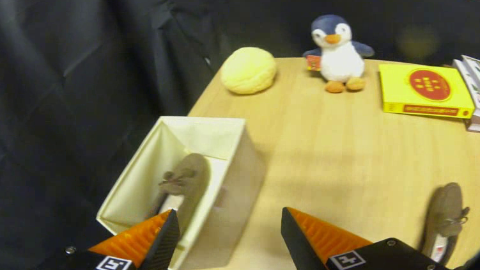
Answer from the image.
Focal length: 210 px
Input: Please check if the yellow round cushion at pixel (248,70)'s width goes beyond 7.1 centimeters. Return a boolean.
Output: True
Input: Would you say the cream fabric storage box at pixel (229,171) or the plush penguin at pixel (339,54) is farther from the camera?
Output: The farther one is the plush penguin.
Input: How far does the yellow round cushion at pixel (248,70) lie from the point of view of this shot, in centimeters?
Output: 55.1 centimeters, roughly.
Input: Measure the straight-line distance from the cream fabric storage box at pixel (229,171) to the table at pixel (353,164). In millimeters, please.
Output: approx 256 millimeters
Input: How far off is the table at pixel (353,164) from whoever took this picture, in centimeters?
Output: Maybe 35.4 centimeters.
